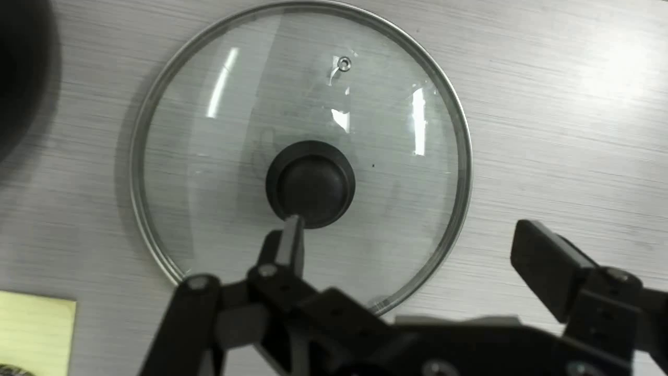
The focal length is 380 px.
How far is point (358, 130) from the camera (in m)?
0.28
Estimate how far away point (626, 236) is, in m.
0.32
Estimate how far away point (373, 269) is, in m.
0.30
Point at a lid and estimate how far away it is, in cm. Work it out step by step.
Pixel: (302, 121)
Opposite edges: (136, 123), (471, 175)
Span in the image = √((471 - 136)² + (175 - 123)²) = 339 px
Physical span ≈ 24.8 cm
Depth = focal length · physical span / span in the image = 380 · 24.8 / 339 = 27.8 cm
